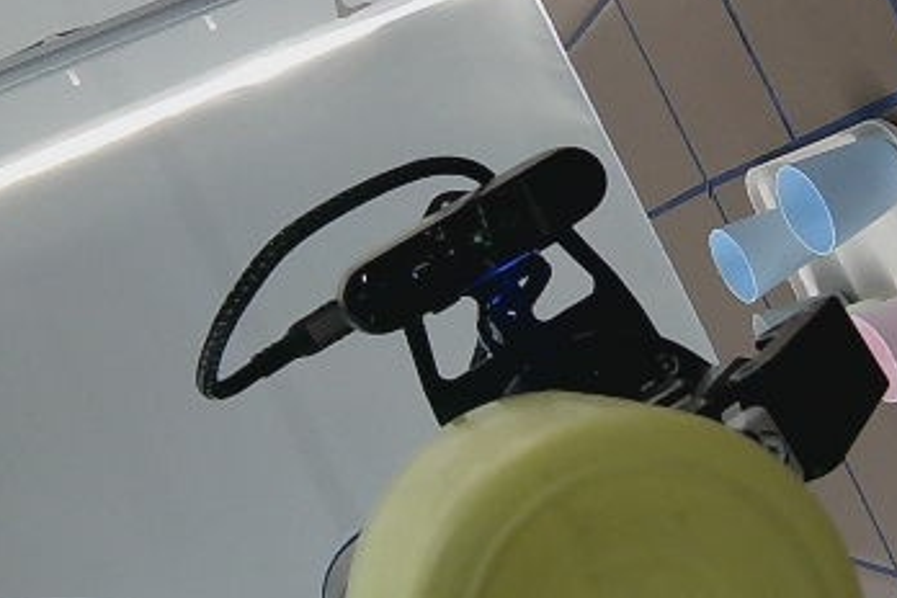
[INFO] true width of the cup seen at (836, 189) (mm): 65
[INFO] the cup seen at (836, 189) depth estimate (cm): 90.6
